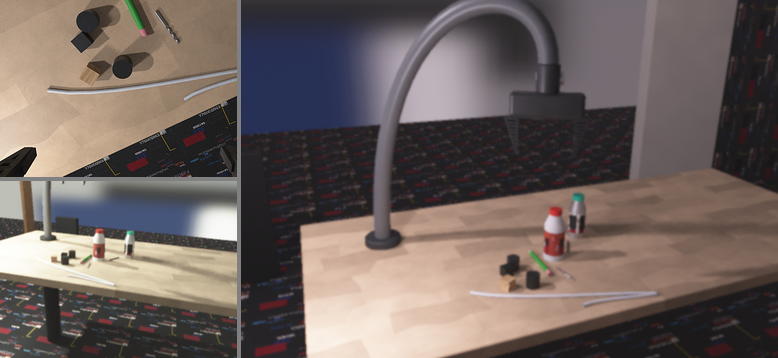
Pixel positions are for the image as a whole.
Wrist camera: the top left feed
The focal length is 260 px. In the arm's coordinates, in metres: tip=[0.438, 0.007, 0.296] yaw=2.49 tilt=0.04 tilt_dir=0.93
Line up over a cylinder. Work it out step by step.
Cylinder: at (122, 66)
Going straight down, the gripper lands at: (131, 45)
Offset right in the picture ≈ -0.015 m
Offset up in the picture ≈ -0.027 m
Picture right, in the arm's axes = (cos(yaw), sin(yaw)) = (cos(2.49), sin(2.49)) = (-0.795, 0.606)
Picture up, in the arm's axes = (-sin(yaw), cos(yaw)) = (-0.606, -0.795)
Move = offset right × picture right + offset up × picture up = -0.015 × (-0.795, 0.606) + (-0.027) × (-0.606, -0.795) = (0.028, 0.012) m
Target = tip + move = (0.438, 0.007) + (0.028, 0.012) = (0.466, 0.019) m
Distance to move = √(0.028² + 0.012²) = 0.030 m
Lined up before the move (within 0.02 m)? 0.030 ≥ 0.02, so no
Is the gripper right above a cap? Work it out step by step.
Cap: at (88, 20)
Going straight down, the gripper lands at: (131, 45)
Offset right in the picture ≈ -0.063 m
Offset up in the picture ≈ 0.043 m
Picture right, in the arm's axes = (cos(yaw), sin(yaw)) = (cos(2.49), sin(2.49)) = (-0.795, 0.606)
Picture up, in the arm's axes = (-sin(yaw), cos(yaw)) = (-0.606, -0.795)
Move = offset right × picture right + offset up × picture up = -0.063 × (-0.795, 0.606) + 0.043 × (-0.606, -0.795) = (0.024, -0.072) m
Target = tip + move = (0.438, 0.007) + (0.024, -0.072) = (0.462, -0.065) m
Distance to move = √(0.024² + (-0.072)²) = 0.076 m
Lined up (within 0.02 m)? 0.076 ≥ 0.02, so no
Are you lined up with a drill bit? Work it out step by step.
Drill bit: at (165, 25)
Going straight down, the gripper lands at: (131, 45)
Offset right in the picture ≈ 0.051 m
Offset up in the picture ≈ 0.032 m
Picture right, in the arm's axes = (cos(yaw), sin(yaw)) = (cos(2.49), sin(2.49)) = (-0.795, 0.606)
Picture up, in the arm's axes = (-sin(yaw), cos(yaw)) = (-0.606, -0.795)
Move = offset right × picture right + offset up × picture up = 0.051 × (-0.795, 0.606) + 0.032 × (-0.606, -0.795) = (-0.060, 0.005) m
Target = tip + move = (0.438, 0.007) + (-0.060, 0.005) = (0.378, 0.012) m
Distance to move = √((-0.060)² + 0.005²) = 0.060 m
Lined up (within 0.02 m)? 0.060 ≥ 0.02, so no
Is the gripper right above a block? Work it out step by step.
Block: at (82, 41)
Going straight down, the gripper lands at: (131, 45)
Offset right in the picture ≈ -0.074 m
Offset up in the picture ≈ 0.011 m
Picture right, in the arm's axes = (cos(yaw), sin(yaw)) = (cos(2.49), sin(2.49)) = (-0.795, 0.606)
Picture up, in the arm's axes = (-sin(yaw), cos(yaw)) = (-0.606, -0.795)
Move = offset right × picture right + offset up × picture up = -0.074 × (-0.795, 0.606) + 0.011 × (-0.606, -0.795) = (0.052, -0.054) m
Target = tip + move = (0.438, 0.007) + (0.052, -0.054) = (0.490, -0.047) m
Distance to move = √(0.052² + (-0.054)²) = 0.075 m
Lined up (within 0.02 m)? 0.075 ≥ 0.02, so no
